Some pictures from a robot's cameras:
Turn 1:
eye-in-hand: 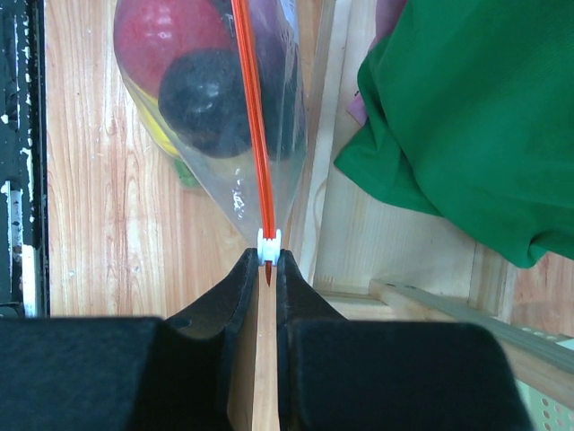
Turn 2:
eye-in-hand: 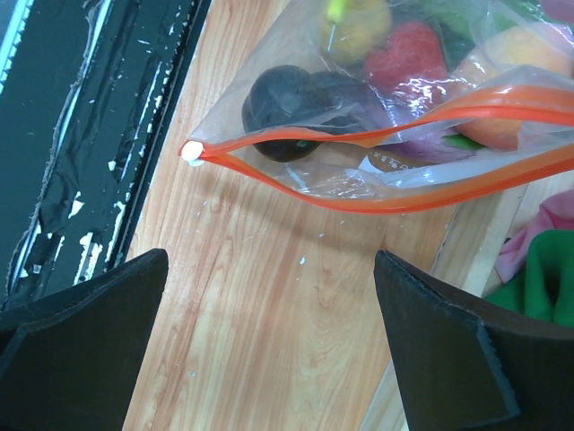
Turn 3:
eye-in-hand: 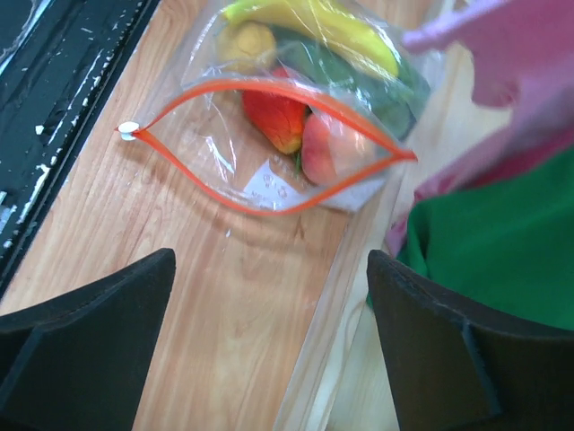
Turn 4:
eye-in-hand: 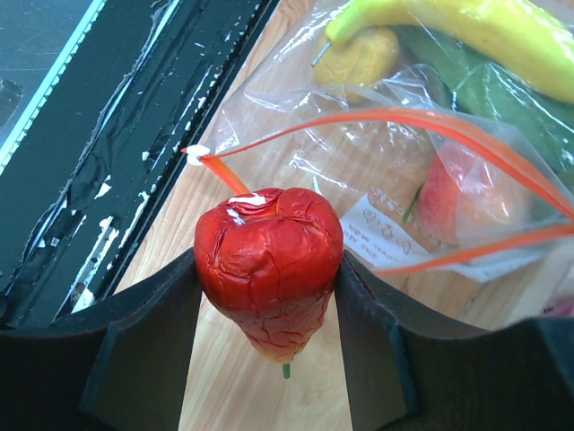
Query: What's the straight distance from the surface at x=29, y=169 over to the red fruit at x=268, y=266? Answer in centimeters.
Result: 26.9
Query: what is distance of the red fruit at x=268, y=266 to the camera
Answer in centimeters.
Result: 11.1
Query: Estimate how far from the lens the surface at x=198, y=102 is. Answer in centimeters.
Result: 29.1
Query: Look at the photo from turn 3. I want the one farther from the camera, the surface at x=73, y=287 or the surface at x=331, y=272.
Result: surface at x=331, y=272
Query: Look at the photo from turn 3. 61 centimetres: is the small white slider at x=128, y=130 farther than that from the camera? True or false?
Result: false
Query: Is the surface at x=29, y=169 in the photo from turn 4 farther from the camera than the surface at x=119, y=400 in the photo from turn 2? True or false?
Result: true
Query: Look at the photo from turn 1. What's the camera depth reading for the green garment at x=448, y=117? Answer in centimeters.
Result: 23.5
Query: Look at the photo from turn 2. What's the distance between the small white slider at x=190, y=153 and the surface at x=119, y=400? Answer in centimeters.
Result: 15.4
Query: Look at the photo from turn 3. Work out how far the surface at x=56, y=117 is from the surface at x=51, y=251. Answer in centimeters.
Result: 11.2
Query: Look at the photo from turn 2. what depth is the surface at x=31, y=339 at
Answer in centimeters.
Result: 7.0
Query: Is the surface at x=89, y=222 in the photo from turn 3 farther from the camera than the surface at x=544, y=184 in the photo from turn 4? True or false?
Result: true
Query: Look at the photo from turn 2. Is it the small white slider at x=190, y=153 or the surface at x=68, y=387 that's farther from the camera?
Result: small white slider at x=190, y=153
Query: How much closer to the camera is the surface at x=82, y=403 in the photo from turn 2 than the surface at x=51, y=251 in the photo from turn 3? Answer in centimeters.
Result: 17.1
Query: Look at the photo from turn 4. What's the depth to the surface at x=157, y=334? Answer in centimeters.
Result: 9.1
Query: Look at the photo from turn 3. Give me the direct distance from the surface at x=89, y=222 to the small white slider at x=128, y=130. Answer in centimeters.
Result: 7.9
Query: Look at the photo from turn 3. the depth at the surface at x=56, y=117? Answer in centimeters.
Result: 28.5
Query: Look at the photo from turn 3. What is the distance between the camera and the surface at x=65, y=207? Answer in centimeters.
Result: 27.0
